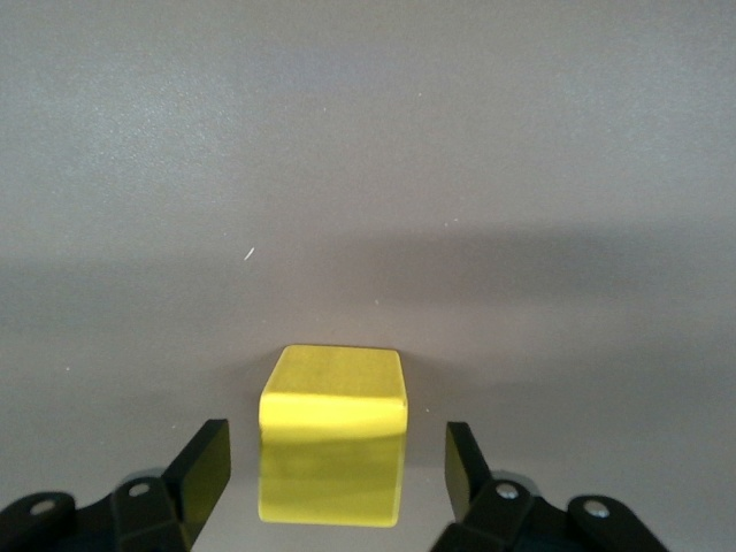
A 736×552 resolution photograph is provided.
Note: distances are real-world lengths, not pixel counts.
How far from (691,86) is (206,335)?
0.220m

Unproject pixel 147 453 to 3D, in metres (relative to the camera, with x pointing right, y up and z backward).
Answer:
(-0.102, -0.081, -0.202)

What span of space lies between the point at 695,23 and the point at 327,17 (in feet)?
0.455

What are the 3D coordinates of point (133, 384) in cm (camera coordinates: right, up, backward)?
(-10.5, -4.7, -19.6)

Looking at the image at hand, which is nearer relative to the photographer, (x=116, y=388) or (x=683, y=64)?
(x=683, y=64)

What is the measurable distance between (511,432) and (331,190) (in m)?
0.134

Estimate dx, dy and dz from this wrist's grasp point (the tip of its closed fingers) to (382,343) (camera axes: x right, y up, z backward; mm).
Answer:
(16, 32, -28)

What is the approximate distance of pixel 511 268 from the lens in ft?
0.608

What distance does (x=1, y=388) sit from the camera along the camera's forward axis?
19.6 cm

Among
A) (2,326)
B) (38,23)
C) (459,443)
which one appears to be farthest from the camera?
(2,326)

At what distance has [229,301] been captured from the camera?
0.188 metres

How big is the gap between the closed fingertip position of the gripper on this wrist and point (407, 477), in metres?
0.060

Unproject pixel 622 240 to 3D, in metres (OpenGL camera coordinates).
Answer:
(0.104, 0.015, -0.183)

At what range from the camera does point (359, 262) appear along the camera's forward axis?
18.5 centimetres

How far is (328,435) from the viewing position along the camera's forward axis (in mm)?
151

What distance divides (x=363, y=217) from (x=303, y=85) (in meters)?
0.056

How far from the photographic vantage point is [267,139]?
175 mm

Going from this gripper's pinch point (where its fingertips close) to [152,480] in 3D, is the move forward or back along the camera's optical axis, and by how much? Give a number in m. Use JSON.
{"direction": "back", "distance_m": 0.049}

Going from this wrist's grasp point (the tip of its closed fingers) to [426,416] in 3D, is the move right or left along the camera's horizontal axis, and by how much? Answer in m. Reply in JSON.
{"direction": "right", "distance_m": 0.036}

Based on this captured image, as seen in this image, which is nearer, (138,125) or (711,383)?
(138,125)

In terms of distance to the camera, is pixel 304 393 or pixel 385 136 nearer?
pixel 304 393

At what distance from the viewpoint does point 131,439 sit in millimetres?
201

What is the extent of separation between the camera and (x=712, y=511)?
209 mm

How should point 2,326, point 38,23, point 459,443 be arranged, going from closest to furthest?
point 459,443, point 38,23, point 2,326

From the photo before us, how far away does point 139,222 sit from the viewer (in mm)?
181

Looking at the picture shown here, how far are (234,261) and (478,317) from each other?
0.106 m

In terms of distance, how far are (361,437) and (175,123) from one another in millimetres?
138
